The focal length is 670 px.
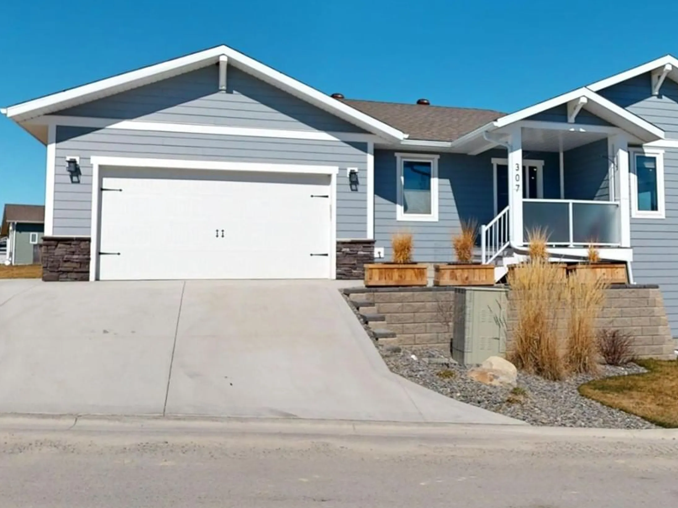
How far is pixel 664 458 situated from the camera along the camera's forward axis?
5.61 m

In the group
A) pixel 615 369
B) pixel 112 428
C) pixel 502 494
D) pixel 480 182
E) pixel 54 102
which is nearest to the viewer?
pixel 502 494

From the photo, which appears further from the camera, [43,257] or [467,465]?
[43,257]

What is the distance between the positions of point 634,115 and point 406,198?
17.6 feet

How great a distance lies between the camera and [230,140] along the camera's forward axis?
13412 millimetres

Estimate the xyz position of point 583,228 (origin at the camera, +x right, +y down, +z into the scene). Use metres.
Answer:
(5.25, -0.54, 13.87)

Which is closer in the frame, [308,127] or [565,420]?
[565,420]

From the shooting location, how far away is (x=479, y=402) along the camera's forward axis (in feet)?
24.4

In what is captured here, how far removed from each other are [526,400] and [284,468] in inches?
139

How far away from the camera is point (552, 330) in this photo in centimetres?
907

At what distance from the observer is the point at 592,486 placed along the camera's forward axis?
475 centimetres

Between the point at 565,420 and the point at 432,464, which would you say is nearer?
the point at 432,464

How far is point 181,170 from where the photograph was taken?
13254 mm

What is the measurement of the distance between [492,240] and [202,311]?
6.90 m

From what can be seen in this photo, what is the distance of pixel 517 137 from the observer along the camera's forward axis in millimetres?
13429

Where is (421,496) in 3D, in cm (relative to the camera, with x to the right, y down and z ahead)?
(56, 161, 449)

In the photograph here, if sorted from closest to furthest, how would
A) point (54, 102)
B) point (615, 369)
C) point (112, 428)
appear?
point (112, 428)
point (615, 369)
point (54, 102)

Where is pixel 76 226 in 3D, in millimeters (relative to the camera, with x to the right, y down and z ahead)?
(-4760, -525, 12831)

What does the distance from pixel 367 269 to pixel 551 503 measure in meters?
7.20

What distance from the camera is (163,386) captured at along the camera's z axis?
24.6 ft

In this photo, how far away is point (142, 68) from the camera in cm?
1274

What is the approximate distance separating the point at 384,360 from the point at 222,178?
614 centimetres

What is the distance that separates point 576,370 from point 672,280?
6834 mm
